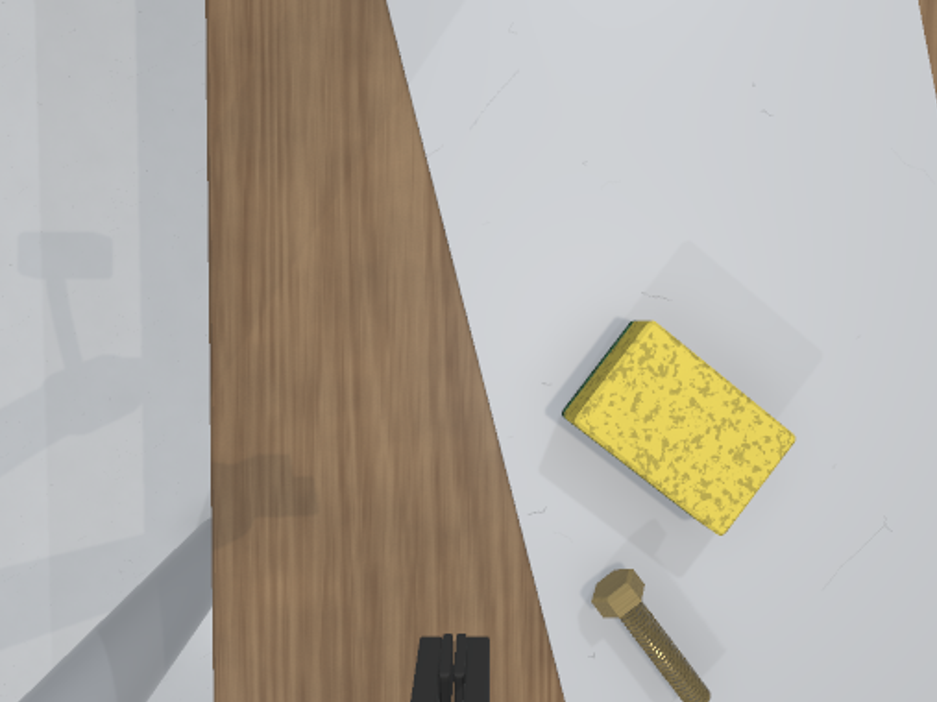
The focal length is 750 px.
Q1. Which direction, left or right, aligns the end effector with the sponge at 679,425?
A1. Right.

Q2. How far across, left or right, is the bolt from the jaws? Give it in inches.
A2. 3.6 inches to the right.

Q3. Work out how much the end effector should move sideways and vertically to point at the spot at pixel 675,185. Give it in inches.
A3. 4.2 inches to the right, 3.8 inches up.

